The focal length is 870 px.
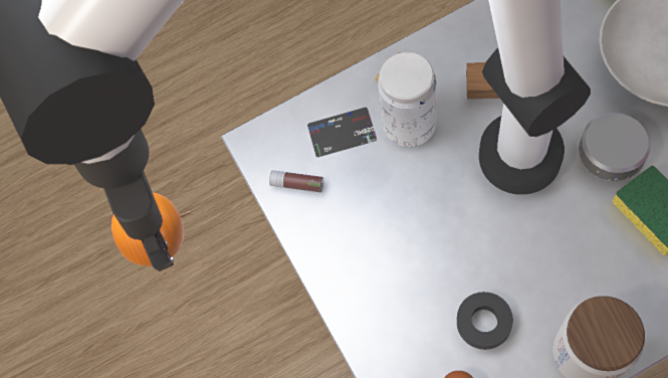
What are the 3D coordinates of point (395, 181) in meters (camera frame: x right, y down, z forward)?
(0.081, -0.010, 1.148)

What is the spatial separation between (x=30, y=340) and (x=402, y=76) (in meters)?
1.32

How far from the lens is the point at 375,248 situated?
3.657 feet

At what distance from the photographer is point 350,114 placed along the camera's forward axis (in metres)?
1.19

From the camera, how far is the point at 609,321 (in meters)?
0.94

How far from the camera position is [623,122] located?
1.11 meters

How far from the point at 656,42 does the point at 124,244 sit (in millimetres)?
795

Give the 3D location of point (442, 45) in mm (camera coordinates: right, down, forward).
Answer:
(152, -200, 1219)

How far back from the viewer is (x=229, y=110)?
217.3cm

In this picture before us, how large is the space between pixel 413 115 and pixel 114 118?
60.4 centimetres

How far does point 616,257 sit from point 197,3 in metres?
1.54

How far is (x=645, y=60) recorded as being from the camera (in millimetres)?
1171

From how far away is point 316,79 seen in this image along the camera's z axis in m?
2.18

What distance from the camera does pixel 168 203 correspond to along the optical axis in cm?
75.6

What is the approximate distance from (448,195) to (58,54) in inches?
28.41

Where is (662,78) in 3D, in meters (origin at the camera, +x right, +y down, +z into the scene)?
(0.437, -0.146, 1.158)

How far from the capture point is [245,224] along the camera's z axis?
2.05 metres
